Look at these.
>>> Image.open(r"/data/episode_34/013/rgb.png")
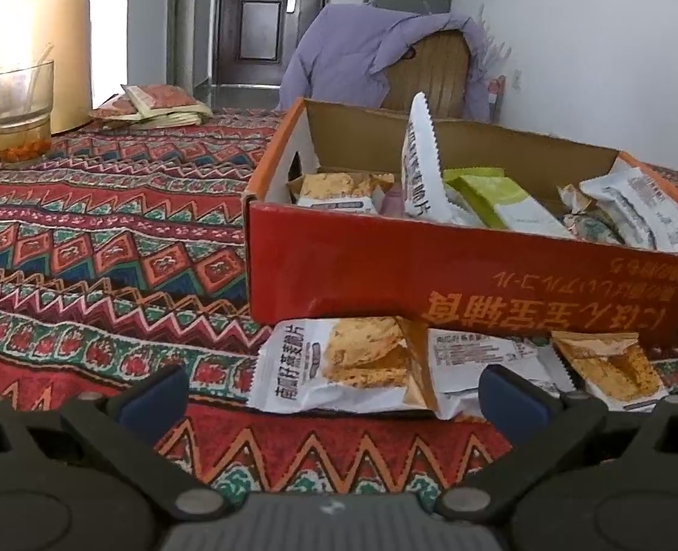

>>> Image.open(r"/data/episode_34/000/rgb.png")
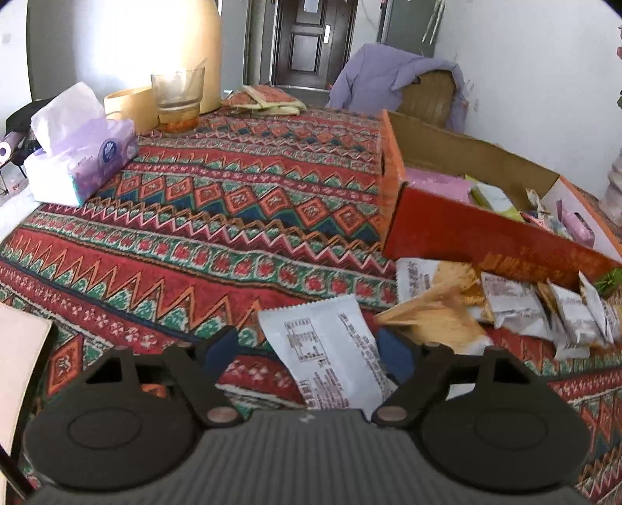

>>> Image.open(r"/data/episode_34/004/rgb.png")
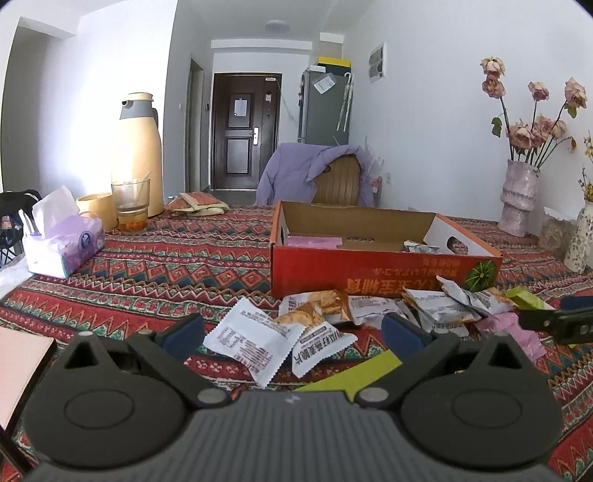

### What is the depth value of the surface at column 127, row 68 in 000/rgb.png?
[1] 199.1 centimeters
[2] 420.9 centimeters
1

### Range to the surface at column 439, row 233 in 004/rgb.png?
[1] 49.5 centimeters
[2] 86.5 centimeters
1

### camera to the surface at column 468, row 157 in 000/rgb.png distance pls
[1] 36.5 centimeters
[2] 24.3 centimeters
1

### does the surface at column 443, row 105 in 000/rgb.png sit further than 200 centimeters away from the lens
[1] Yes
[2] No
2

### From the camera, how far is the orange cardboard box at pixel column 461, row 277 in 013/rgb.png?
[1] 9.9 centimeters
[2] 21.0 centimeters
2

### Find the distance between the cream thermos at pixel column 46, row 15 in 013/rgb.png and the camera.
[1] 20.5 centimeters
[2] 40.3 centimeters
2

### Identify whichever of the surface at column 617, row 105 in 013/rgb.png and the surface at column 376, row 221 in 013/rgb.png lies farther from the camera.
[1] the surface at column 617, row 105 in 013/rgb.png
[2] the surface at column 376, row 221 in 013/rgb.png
1

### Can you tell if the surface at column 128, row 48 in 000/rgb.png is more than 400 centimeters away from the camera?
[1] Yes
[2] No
2

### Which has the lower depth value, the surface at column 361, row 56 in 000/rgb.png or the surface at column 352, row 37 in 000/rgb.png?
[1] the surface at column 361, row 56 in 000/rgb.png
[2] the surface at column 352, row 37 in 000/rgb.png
1

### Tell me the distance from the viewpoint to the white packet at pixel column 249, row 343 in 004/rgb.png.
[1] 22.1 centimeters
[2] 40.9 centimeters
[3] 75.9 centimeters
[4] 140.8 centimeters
1

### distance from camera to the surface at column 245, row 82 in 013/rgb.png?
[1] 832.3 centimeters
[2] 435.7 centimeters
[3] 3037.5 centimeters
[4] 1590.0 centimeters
2

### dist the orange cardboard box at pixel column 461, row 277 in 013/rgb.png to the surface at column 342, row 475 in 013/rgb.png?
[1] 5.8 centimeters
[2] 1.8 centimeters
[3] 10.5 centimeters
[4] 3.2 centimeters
3

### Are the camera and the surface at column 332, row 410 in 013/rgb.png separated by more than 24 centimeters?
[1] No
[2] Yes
1

